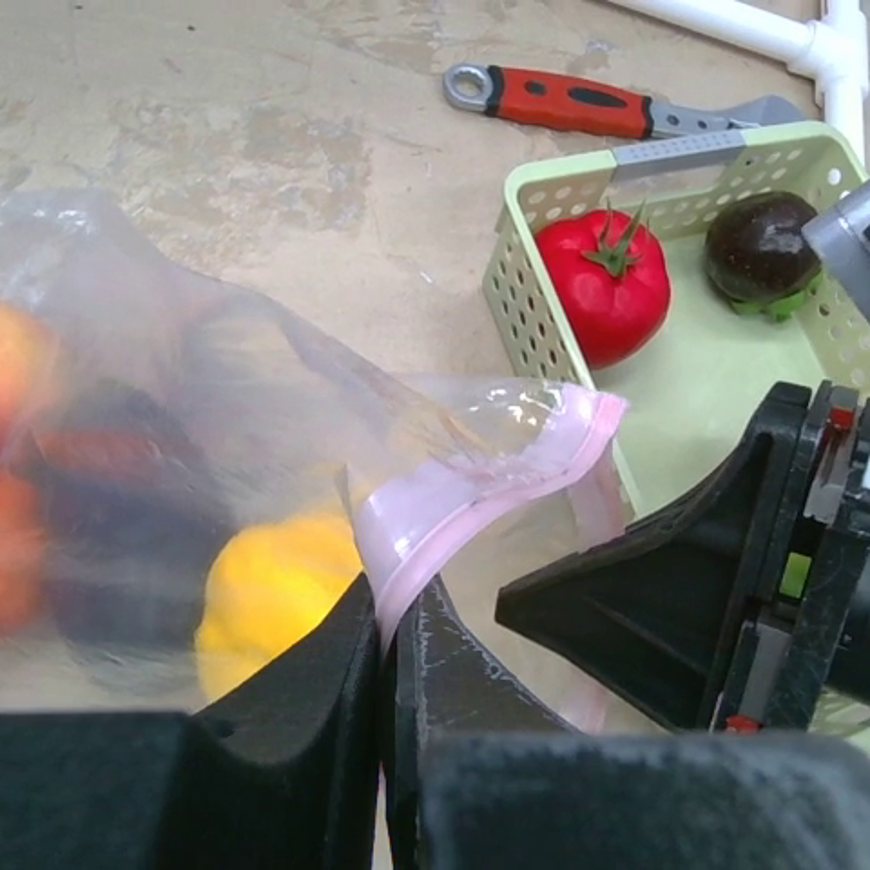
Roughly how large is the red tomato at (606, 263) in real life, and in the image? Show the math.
Physical span ≈ 7.6 cm
Endpoints: (584, 212), (642, 347)
Apparent span = sqrt((642 - 584)^2 + (347 - 212)^2) = 147 px
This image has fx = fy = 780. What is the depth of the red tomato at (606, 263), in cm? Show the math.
Distance = focal length * physical span / apparent span = 780 * 7.6 / 147 = 40.3 cm
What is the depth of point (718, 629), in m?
0.22
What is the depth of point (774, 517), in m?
0.20
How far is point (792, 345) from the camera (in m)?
0.47
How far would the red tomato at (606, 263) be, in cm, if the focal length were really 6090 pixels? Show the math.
Distance = focal length * physical span / apparent span = 6090 * 7.6 / 147 = 314.9 cm
